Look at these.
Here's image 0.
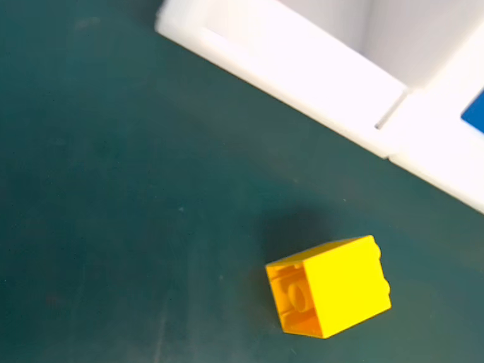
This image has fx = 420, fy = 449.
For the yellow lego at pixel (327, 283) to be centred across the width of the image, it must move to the left.
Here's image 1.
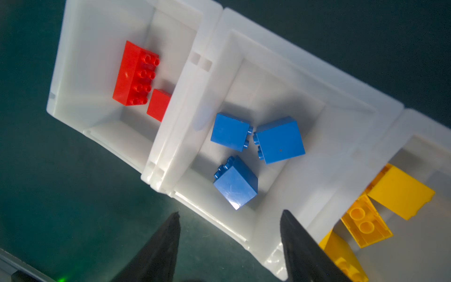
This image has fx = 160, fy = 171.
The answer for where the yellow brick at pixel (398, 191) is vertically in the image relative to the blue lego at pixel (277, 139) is down.
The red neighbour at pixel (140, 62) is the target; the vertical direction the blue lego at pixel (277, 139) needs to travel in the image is up.
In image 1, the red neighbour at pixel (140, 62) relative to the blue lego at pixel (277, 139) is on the left.
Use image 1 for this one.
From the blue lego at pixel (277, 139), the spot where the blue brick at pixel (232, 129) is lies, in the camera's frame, 42 millimetres left, 10 millimetres up and 23 millimetres forward.
